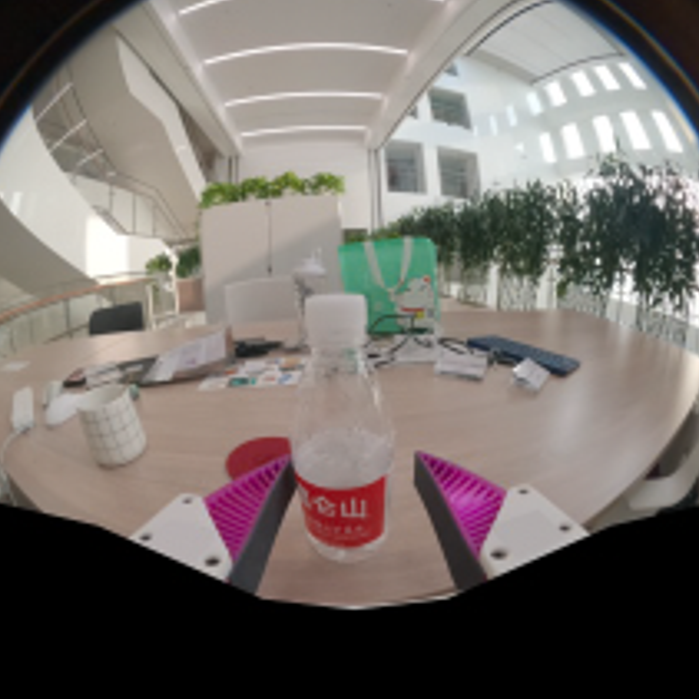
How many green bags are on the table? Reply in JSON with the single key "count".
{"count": 1}
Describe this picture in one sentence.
A gripper with magenta-ribbed fingers faces a clear plastic bottle with a red label on a wooden table, with a cup, papers, a green bag and other items around it in a bright indoor space with plants.
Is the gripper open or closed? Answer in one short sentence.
The gripper is open.
What's the camera depth reading for the long wooden table at (581, 369), in centimetres?
Somewhere near 45.4 centimeters.
